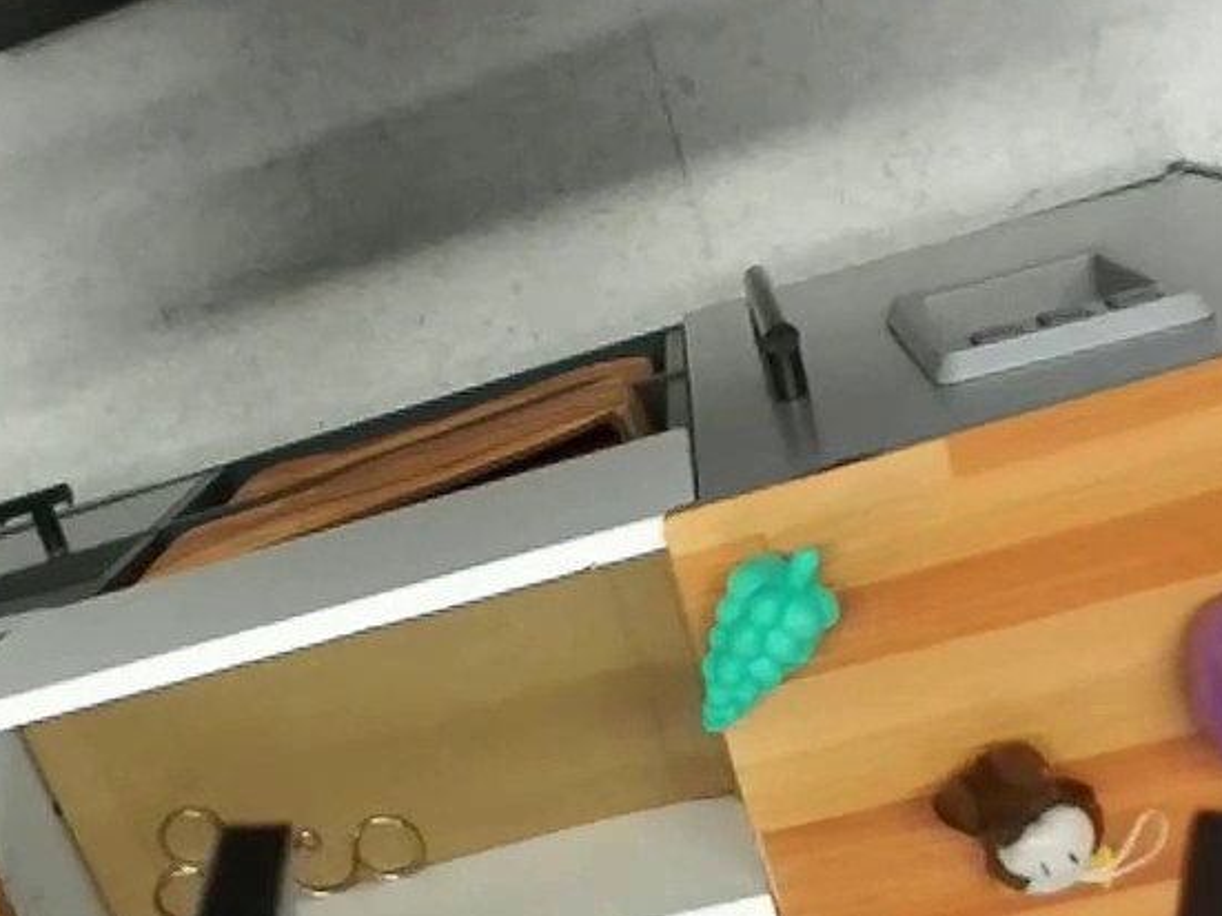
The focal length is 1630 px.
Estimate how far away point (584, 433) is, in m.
0.88
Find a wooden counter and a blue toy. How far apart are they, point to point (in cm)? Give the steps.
Wooden counter: pixel (1098, 546), depth ≈ 59.4 cm
Blue toy: pixel (768, 637), depth ≈ 60.5 cm
Difference across the image ≈ 12.3 cm
Depth difference = 60.5 - 59.4 = 1.1 cm
Straight-line distance = √(difference across the image² + depth difference²) = √(12.3² + 1.1²) = 12.3 cm
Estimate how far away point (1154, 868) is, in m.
0.63
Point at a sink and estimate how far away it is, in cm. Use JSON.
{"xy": [473, 701], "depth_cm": 75.1}
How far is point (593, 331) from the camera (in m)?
1.17
